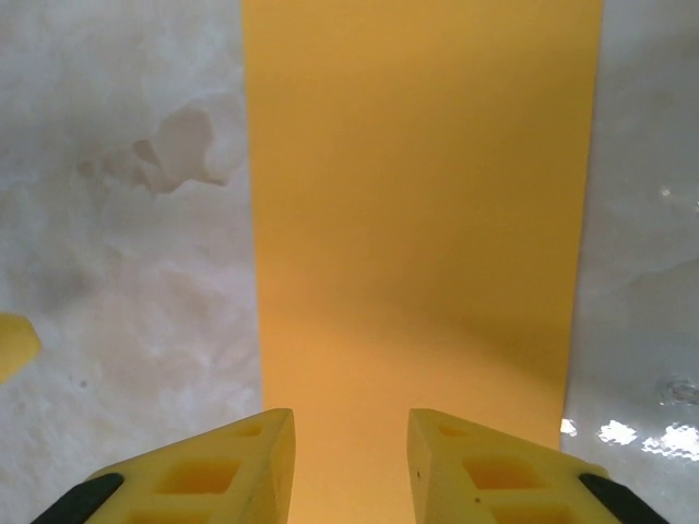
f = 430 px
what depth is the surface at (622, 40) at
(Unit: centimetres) 8.8 centimetres
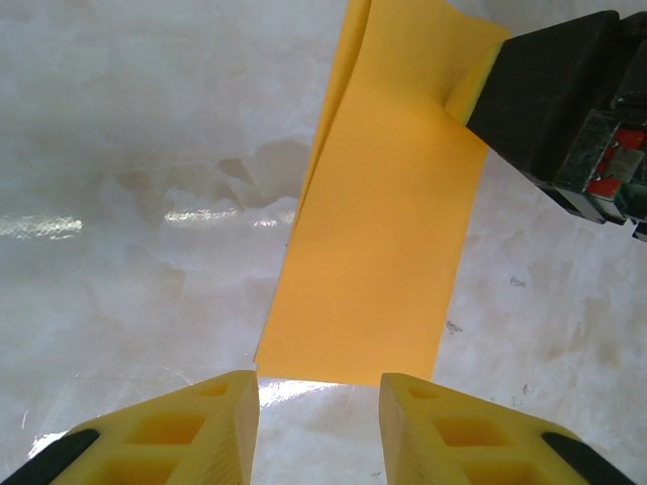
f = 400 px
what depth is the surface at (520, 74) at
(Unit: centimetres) 13.9 centimetres
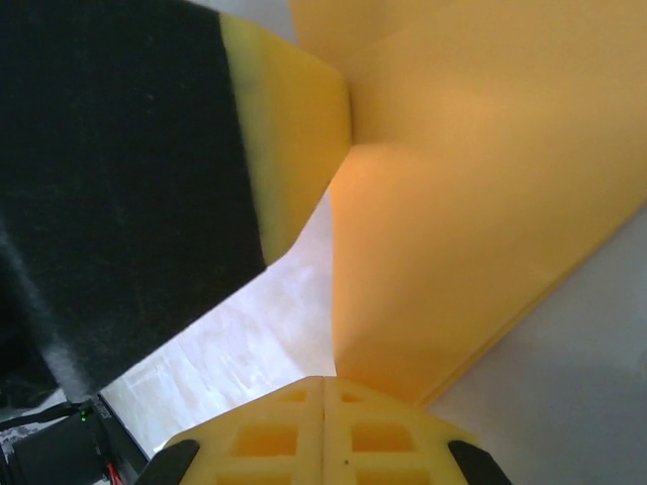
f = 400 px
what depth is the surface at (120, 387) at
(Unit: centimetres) 31.3 centimetres
